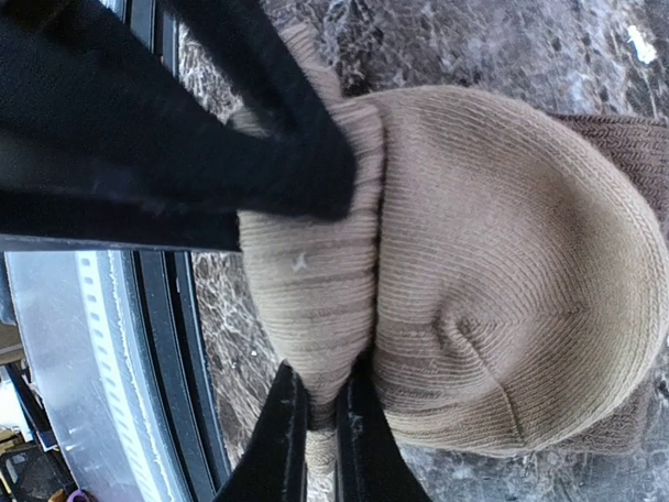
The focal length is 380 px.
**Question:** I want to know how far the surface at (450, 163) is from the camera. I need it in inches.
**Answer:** The surface at (450, 163) sits 2.6 inches from the camera.

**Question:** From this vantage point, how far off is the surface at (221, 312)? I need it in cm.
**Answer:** The surface at (221, 312) has a depth from the camera of 12.5 centimeters.

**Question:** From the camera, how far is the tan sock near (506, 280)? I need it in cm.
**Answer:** Relative to the camera, the tan sock near (506, 280) sits at a depth of 6.2 centimeters.

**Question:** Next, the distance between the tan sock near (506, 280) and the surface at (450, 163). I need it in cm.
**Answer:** The straight-line distance between the tan sock near (506, 280) and the surface at (450, 163) is 2.3 centimeters.

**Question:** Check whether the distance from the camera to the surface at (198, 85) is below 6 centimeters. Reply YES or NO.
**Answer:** NO.

